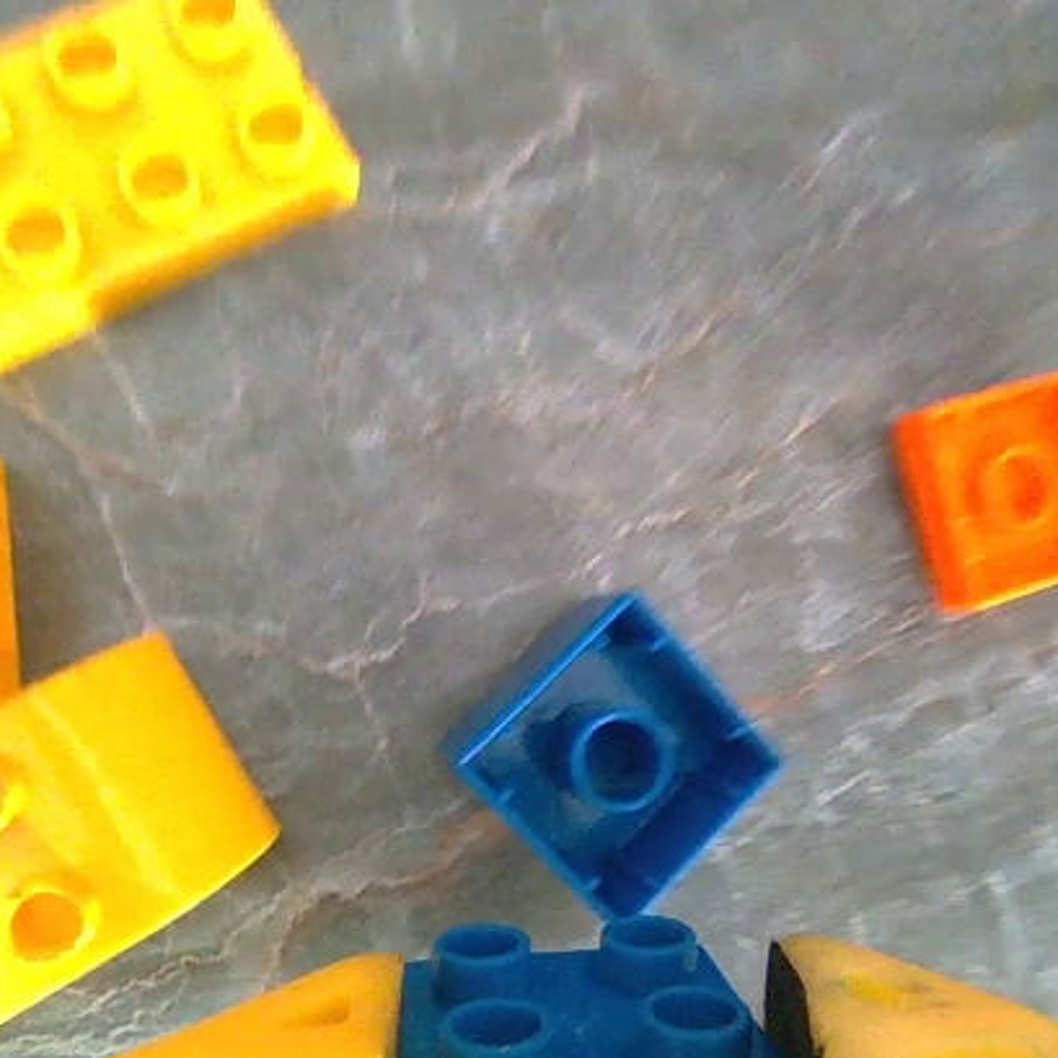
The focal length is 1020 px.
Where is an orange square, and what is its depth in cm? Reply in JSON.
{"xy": [1020, 482], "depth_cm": 16.2}
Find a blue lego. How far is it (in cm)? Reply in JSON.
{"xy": [593, 1048], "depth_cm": 8.4}
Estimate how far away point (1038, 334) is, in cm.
17.4
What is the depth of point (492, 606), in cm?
14.9
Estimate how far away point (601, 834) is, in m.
0.144
